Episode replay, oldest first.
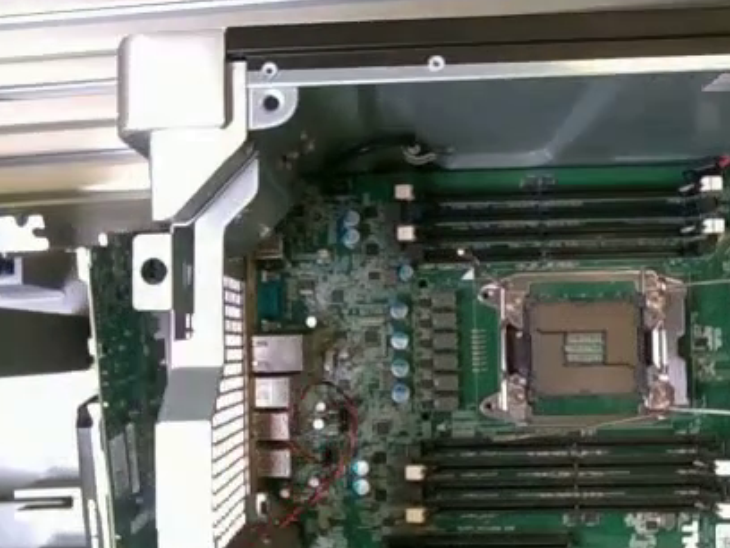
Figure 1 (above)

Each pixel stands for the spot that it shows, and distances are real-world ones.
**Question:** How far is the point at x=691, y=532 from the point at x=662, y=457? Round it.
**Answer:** approx. 4 cm

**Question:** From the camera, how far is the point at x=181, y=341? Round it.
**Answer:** approx. 22 cm

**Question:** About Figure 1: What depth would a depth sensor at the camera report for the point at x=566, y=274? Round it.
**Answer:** approx. 36 cm

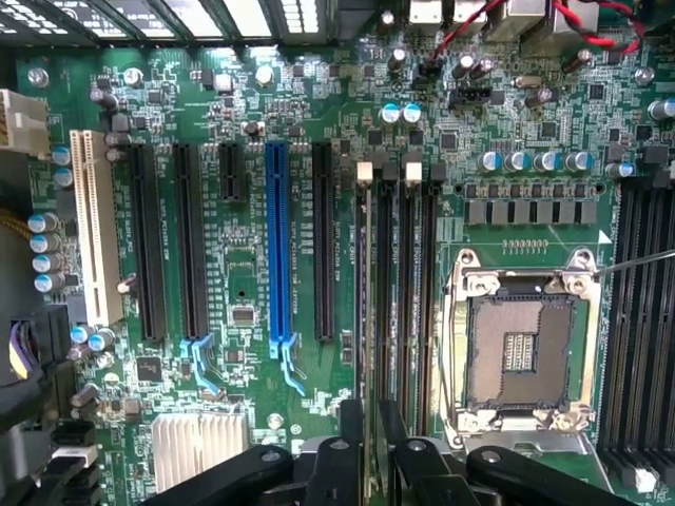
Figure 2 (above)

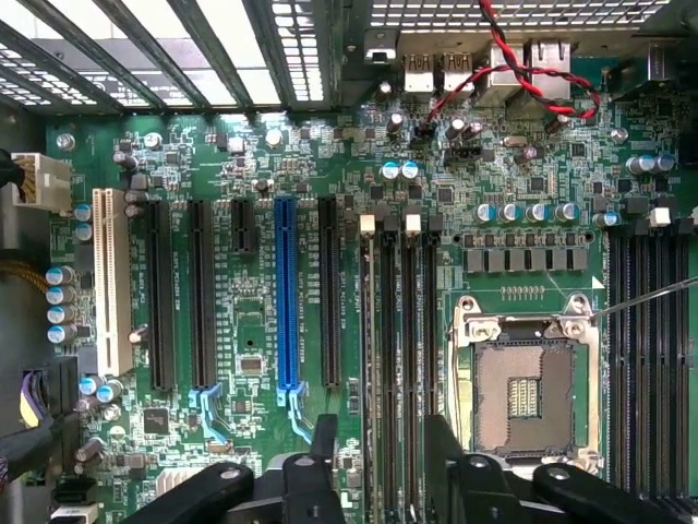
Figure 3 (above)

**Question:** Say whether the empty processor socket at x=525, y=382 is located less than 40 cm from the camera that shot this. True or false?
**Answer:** true

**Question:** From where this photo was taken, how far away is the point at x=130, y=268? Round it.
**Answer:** approx. 21 cm

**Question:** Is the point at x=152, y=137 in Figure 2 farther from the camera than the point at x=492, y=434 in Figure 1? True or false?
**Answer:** false

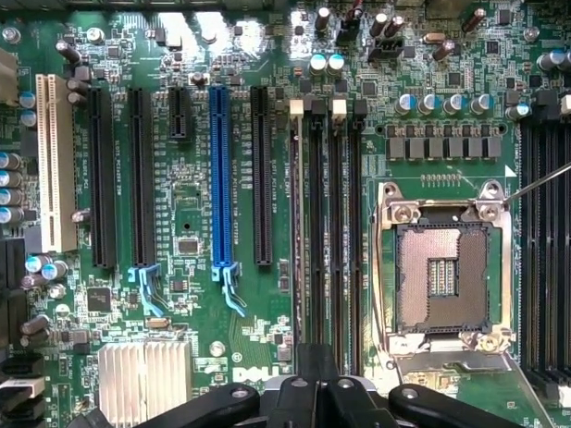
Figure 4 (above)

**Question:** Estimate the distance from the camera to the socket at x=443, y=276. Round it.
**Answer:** approx. 19 cm

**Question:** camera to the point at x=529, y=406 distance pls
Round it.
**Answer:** approx. 20 cm

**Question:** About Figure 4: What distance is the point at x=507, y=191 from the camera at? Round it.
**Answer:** approx. 20 cm

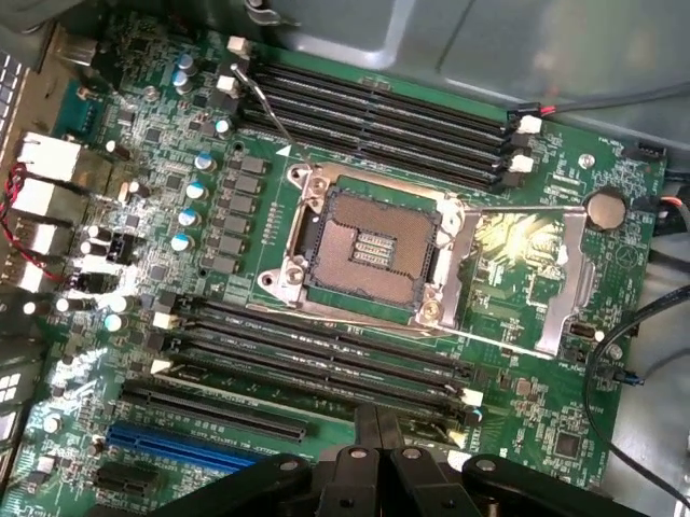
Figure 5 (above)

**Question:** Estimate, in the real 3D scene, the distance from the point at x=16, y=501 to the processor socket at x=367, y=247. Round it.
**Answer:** approx. 21 cm

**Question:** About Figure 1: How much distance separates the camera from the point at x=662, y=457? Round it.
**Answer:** approx. 34 cm

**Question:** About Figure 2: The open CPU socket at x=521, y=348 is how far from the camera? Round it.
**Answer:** approx. 20 cm

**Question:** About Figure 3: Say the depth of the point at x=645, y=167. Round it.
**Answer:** approx. 20 cm

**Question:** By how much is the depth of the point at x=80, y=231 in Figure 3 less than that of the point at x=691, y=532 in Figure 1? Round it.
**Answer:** 14 cm

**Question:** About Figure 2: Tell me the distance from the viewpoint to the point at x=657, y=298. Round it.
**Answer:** approx. 20 cm

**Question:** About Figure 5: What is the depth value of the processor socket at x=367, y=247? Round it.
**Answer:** approx. 22 cm

